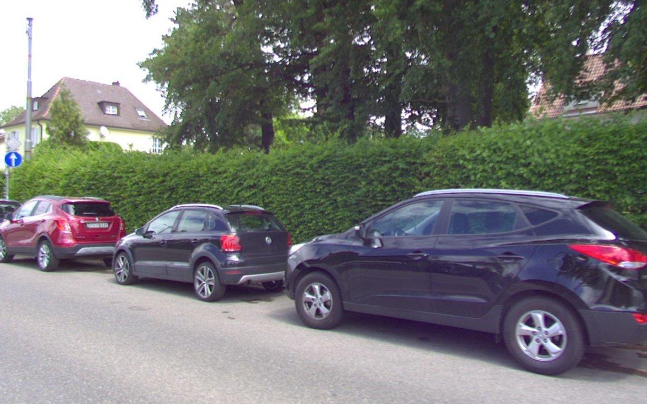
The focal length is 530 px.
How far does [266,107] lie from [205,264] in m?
15.8

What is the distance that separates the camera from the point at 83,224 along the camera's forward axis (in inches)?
459

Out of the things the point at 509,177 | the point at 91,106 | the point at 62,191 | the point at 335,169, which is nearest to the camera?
the point at 509,177

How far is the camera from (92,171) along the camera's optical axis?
18005 millimetres

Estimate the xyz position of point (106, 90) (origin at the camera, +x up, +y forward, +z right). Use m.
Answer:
(9.83, 47.43, -19.67)

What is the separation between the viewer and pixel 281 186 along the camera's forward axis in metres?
12.1

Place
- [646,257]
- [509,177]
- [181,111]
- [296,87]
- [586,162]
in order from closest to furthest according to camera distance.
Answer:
1. [646,257]
2. [586,162]
3. [509,177]
4. [296,87]
5. [181,111]

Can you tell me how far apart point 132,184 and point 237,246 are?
922cm

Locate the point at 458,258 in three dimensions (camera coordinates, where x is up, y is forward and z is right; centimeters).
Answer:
(-53, 520, 133)

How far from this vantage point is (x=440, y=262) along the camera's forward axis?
544cm

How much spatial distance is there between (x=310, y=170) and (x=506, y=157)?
4.33 metres

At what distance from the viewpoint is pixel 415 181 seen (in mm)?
9859

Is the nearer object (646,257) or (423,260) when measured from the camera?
(646,257)

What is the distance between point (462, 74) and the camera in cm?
1250

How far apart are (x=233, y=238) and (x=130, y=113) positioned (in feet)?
141

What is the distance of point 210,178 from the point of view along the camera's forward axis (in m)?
13.9

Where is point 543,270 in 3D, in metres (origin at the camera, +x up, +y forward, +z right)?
(-0.60, 4.79, 1.98)

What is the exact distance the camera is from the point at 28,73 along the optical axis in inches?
895

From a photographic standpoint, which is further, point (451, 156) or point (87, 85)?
point (87, 85)

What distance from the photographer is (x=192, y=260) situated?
8.34 m

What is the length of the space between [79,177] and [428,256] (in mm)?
16078

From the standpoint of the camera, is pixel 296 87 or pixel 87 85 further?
pixel 87 85

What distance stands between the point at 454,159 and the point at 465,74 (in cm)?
404
